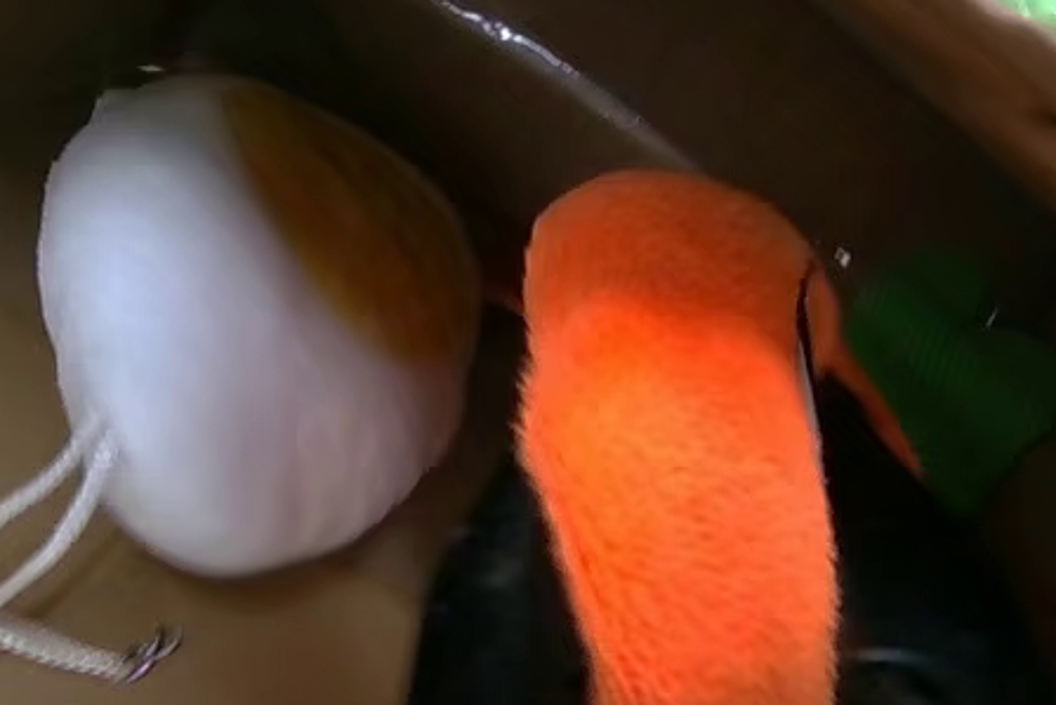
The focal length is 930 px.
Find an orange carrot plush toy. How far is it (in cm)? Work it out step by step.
Position in the image: (670, 442)
Edges: (543, 504), (828, 513)
Apparent size = √((828 - 543)² + (513 - 504)²) = 285 px
True size ≈ 1.9 cm
Depth = focal length · true size / apparent size = 930 · 1.9 / 285 = 6.2 cm
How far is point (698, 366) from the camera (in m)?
0.066
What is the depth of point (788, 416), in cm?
6.6
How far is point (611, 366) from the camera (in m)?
0.066
